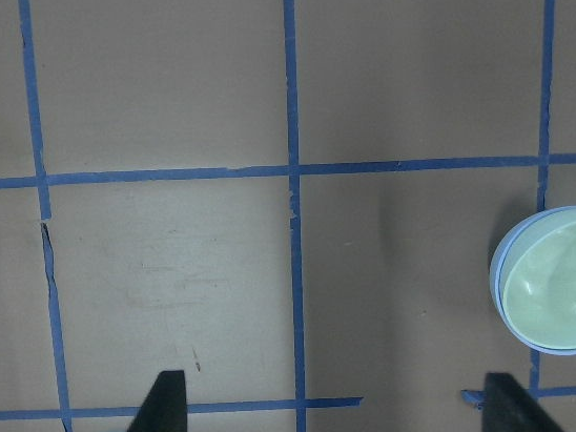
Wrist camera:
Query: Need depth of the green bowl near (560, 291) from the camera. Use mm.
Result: 464 millimeters
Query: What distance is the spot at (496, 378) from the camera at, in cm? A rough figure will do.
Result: 14 centimeters
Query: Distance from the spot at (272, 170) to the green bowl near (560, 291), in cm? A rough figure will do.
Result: 30 centimeters
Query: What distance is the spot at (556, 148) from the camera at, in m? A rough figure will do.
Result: 0.47 meters
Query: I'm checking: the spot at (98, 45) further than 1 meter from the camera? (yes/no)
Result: No
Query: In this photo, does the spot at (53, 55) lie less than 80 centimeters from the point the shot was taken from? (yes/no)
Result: Yes
